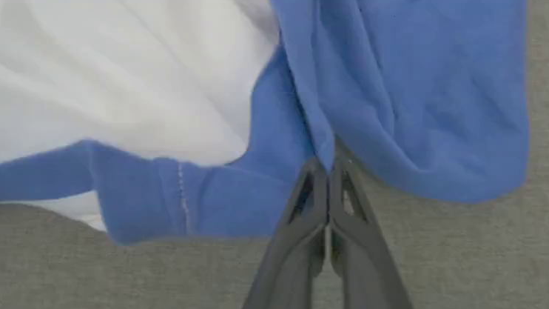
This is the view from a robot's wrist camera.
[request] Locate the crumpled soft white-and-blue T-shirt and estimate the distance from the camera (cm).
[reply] (x=79, y=47), 20.5 centimeters
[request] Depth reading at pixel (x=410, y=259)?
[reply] 15.9 centimeters
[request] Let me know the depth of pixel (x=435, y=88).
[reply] 18.0 centimeters
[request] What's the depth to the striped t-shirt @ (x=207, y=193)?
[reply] not in frame
